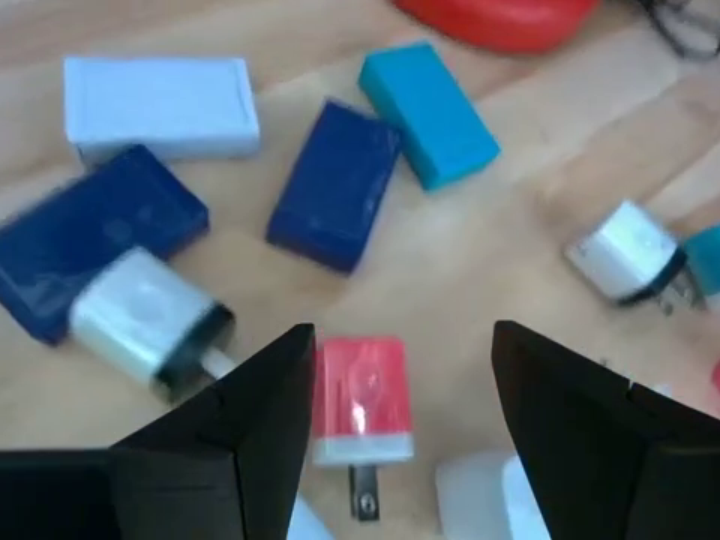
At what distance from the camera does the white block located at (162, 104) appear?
0.171 metres
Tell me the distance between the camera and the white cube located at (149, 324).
0.131 metres
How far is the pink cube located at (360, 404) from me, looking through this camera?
0.138 metres
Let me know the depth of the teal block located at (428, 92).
0.204 metres
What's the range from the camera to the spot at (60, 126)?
0.175 metres
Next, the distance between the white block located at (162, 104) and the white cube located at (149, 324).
0.084 metres
